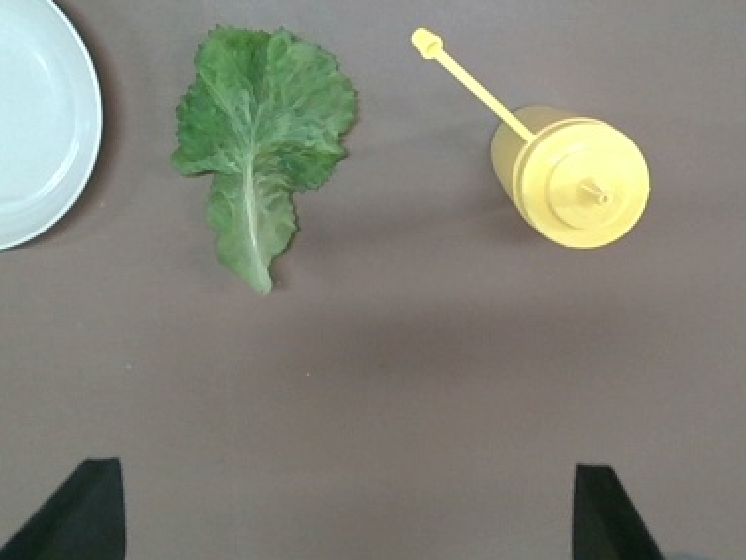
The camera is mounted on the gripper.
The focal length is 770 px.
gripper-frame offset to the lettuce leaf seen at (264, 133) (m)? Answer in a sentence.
Seen from the gripper's frame, the fingertips reach the lettuce leaf seen at (264, 133) by moving 0.080 m left, 0.067 m up and 0.355 m forward.
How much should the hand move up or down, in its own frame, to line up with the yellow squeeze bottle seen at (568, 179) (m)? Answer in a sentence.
For the arm to point straight at the yellow squeeze bottle seen at (568, 179), its up/down shift in the gripper's own frame is 0.049 m up.
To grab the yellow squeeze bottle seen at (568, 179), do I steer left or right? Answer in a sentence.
Aligning the TCP with the yellow squeeze bottle seen at (568, 179) requires a shift to the right.
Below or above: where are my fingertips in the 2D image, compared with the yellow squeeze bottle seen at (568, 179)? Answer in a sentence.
The fingertips appear below the yellow squeeze bottle seen at (568, 179) in the 2D image.
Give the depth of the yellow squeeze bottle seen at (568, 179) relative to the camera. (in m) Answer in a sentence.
The yellow squeeze bottle seen at (568, 179) has a depth from the camera of 0.356 m.
